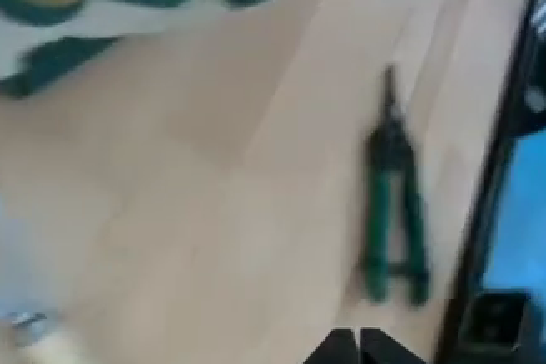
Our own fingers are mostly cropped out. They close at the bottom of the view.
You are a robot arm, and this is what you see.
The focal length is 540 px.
[INFO] distance from camera to the wooden-handled silver fork at pixel (15, 313): 22 centimetres
[INFO] lateral correction for the wooden-handled silver fork at pixel (15, 313): 13 centimetres left
